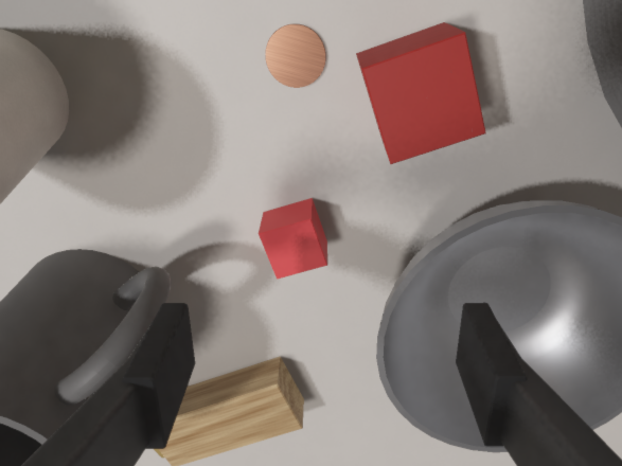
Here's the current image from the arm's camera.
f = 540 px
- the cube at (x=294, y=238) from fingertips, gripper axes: 0.014 m left, 0.001 m up, 0.070 m forward
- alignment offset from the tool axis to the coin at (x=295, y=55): 0.012 m left, 0.073 m up
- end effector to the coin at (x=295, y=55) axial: 0.088 m
